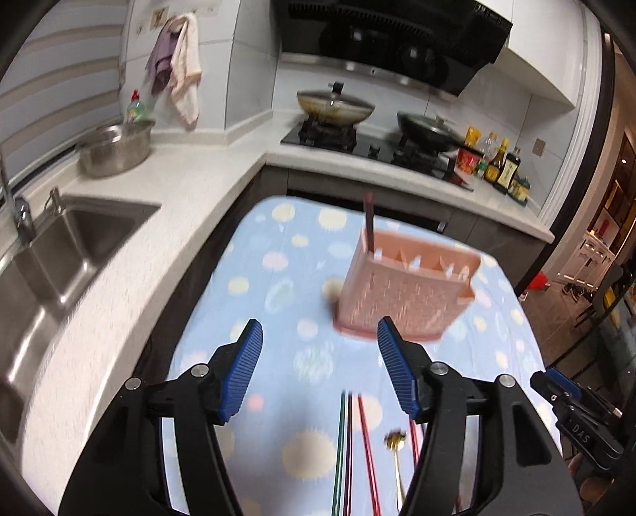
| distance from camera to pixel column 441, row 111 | 101 cm |
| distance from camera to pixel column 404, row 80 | 89 cm |
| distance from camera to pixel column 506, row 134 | 100 cm |
